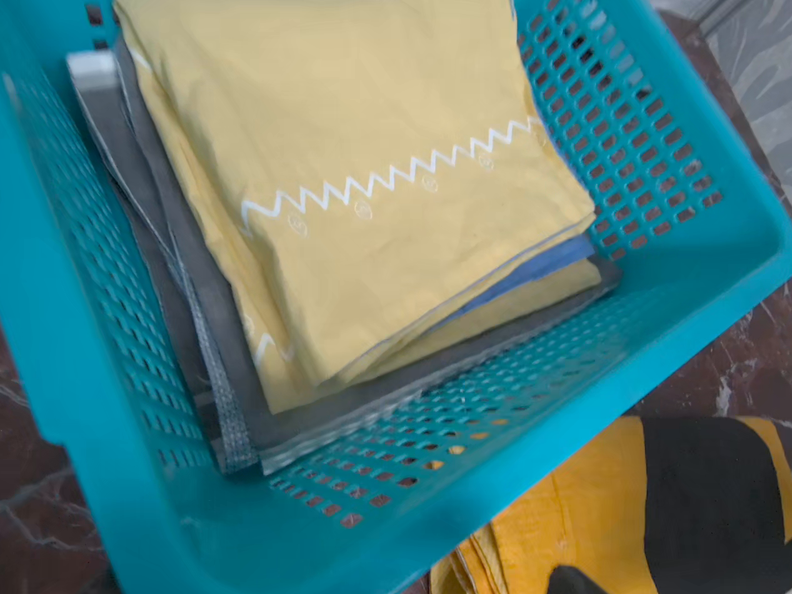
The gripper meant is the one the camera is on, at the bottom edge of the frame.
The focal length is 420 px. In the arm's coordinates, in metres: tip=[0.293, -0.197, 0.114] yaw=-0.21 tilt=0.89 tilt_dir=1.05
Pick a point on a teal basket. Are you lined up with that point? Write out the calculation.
Teal basket: pixel (400, 498)
Spot straight below the gripper: (337, 588)
Error right in the image ≈ 0.022 m
Error up in the image ≈ 0.019 m
Image right, in the arm's axes = (cos(yaw), sin(yaw)) = (cos(-0.21), sin(-0.21)) = (0.978, -0.208)
Image up, in the arm's axes = (-sin(yaw), cos(yaw)) = (0.208, 0.978)
Move = error right × image right + error up × image up = 0.022 × (0.978, -0.208) + 0.019 × (0.208, 0.978) = (0.025, 0.014) m
Goal = tip + move = (0.293, -0.197) + (0.025, 0.014) = (0.318, -0.183) m
Distance to move = √(0.025² + 0.014²) = 0.029 m
Lined up (within 0.02 m)? 0.029 ≥ 0.02, so no
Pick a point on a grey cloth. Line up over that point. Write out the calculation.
Grey cloth: pixel (287, 433)
Spot straight below the gripper: (337, 588)
Error right in the image ≈ 0.006 m (measured parallel to the ground, though from here the point appears left of the landing spot)
Error up in the image ≈ 0.047 m
Image right, in the arm's axes = (cos(yaw), sin(yaw)) = (cos(-0.21), sin(-0.21)) = (0.978, -0.208)
Image up, in the arm's axes = (-sin(yaw), cos(yaw)) = (0.208, 0.978)
Move = error right × image right + error up × image up = 0.006 × (0.978, -0.208) + 0.047 × (0.208, 0.978) = (0.016, 0.045) m
Goal = tip + move = (0.293, -0.197) + (0.016, 0.045) = (0.309, -0.152) m
Distance to move = √(0.016² + 0.045²) = 0.048 m
Lined up before the move (within 0.02 m)? 0.048 ≥ 0.02, so no
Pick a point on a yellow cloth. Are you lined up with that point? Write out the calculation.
Yellow cloth: pixel (375, 177)
Spot straight below the gripper: (337, 588)
Error right in the image ≈ 0.042 m
Error up in the image ≈ 0.167 m
Image right, in the arm's axes = (cos(yaw), sin(yaw)) = (cos(-0.21), sin(-0.21)) = (0.978, -0.208)
Image up, in the arm's axes = (-sin(yaw), cos(yaw)) = (0.208, 0.978)
Move = error right × image right + error up × image up = 0.042 × (0.978, -0.208) + 0.167 × (0.208, 0.978) = (0.076, 0.155) m
Goal = tip + move = (0.293, -0.197) + (0.076, 0.155) = (0.369, -0.042) m
Distance to move = √(0.076² + 0.155²) = 0.173 m
Lined up (within 0.02 m)? 0.173 ≥ 0.02, so no
